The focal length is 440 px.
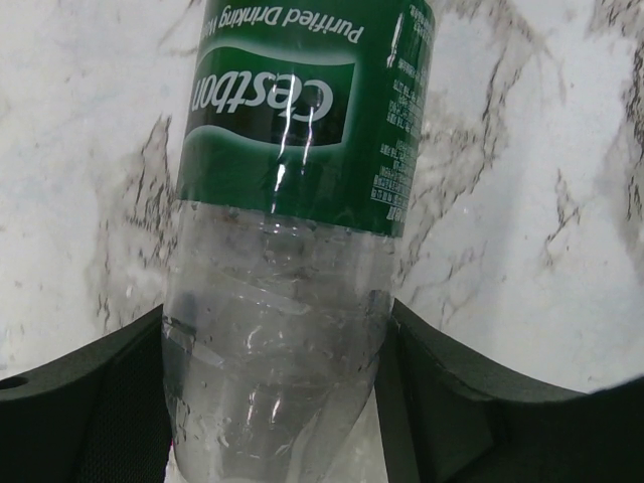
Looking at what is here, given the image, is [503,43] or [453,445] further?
[503,43]

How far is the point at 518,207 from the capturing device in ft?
0.528

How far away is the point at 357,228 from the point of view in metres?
0.095

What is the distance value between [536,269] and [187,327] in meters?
0.127

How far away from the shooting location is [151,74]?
150mm

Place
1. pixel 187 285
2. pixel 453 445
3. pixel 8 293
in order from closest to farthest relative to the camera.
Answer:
pixel 453 445 < pixel 187 285 < pixel 8 293

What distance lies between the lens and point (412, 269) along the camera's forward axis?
0.159 m

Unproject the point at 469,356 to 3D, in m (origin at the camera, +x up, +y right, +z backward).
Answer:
(-0.024, 0.031, -0.092)

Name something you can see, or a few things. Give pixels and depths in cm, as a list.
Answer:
- green label [294,201]: 8.9 cm

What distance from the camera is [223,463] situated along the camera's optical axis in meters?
0.095

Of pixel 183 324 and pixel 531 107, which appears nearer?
pixel 183 324

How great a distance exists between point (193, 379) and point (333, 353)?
32mm

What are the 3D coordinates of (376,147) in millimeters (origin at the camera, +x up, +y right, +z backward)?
(20, 12, -94)

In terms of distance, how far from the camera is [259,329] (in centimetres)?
9.1

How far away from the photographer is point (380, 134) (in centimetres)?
9.4

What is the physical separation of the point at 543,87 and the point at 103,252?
0.168 metres

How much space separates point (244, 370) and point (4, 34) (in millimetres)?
147

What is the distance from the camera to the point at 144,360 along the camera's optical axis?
0.095 metres
